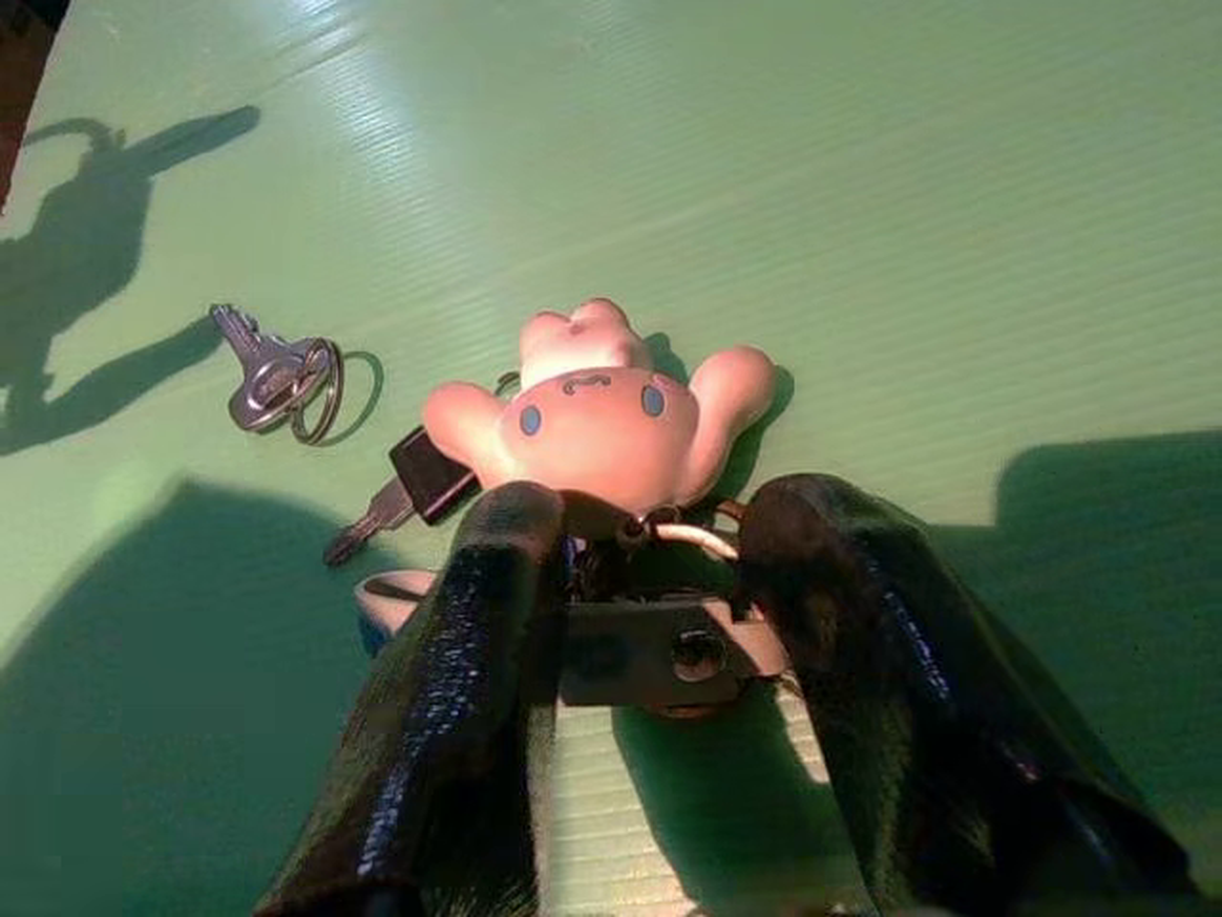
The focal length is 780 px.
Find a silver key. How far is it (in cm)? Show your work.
Position in the image: (392, 507)
Endpoints: (325, 559), (407, 493)
Apparent size = √((407 - 325)² + (559 - 493)²) = 105 px
True size ≈ 2.1 cm
Depth = focal length · true size / apparent size = 780 · 2.1 / 105 = 15.6 cm
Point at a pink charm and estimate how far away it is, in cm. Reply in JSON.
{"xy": [600, 428], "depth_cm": 11.5}
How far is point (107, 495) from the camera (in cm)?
18.7
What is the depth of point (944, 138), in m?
0.138
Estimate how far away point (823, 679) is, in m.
0.088
